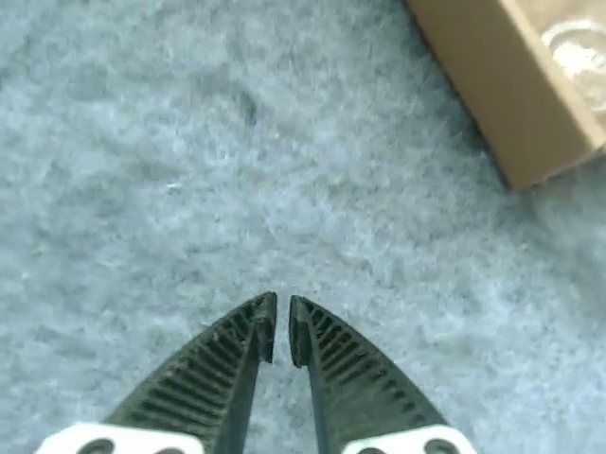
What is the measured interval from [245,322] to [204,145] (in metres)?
0.067

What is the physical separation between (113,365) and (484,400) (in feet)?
0.386

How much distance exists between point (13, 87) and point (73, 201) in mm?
46

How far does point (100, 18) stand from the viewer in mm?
152

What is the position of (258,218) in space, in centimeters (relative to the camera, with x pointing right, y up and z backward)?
(-1.8, 0.3, -14.3)

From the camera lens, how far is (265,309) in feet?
0.375

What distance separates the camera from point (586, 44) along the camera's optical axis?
16.2 cm

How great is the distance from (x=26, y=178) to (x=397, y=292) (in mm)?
127

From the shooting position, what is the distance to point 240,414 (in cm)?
9.1

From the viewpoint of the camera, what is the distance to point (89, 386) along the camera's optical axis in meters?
0.131

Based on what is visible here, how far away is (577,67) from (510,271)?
0.082 metres

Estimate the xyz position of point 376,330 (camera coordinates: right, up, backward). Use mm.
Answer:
(20, -34, -139)

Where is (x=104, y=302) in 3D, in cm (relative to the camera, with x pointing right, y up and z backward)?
(-6.6, -2.4, -13.5)

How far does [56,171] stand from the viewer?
140 millimetres

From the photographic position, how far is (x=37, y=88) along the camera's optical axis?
0.476ft

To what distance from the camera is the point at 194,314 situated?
0.448ft

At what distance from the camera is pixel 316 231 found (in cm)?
14.4

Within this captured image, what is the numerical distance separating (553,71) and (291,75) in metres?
0.083

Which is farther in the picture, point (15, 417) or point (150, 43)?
point (150, 43)
